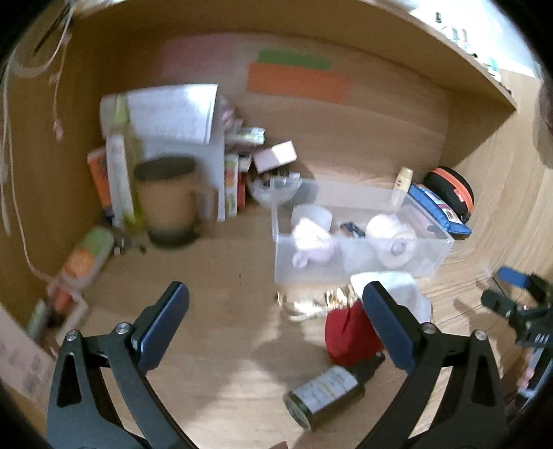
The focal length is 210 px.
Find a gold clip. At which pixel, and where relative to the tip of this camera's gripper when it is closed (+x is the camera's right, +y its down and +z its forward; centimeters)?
(304, 304), offset (3.2, 5.6, 9.5)

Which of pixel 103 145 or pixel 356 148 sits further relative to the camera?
pixel 356 148

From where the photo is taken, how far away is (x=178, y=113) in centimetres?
21.7

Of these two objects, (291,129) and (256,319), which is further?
(291,129)

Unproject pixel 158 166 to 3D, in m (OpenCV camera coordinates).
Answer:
(-0.154, -0.075, 0.243)

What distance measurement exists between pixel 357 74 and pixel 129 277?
536mm

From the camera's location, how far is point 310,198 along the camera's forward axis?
359 millimetres

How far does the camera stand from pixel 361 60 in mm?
320

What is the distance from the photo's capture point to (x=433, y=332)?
0.189 ft

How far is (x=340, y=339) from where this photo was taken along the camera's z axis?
0.569 feet

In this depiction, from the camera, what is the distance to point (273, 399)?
0.438 feet

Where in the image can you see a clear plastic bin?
[363,269]

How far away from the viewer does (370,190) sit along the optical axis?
1.158 feet

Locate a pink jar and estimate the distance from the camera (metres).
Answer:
[311, 241], 0.210 metres

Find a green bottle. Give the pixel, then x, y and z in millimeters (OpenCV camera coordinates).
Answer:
(326, 392), at (35, 117, 110)

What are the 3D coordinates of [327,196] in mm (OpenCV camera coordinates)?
(88, -47, 356)

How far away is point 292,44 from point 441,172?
1.447 ft

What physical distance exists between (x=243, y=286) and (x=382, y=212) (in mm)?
300

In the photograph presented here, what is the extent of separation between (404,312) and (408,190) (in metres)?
0.468

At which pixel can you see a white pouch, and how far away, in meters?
[411, 290], 0.168 meters

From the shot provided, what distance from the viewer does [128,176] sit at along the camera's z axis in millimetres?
247

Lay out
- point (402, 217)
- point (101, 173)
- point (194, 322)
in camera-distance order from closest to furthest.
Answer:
point (194, 322), point (101, 173), point (402, 217)

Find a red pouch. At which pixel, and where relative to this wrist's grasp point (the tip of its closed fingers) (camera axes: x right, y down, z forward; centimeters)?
[345,335], offset (6.8, 7.3, 4.7)
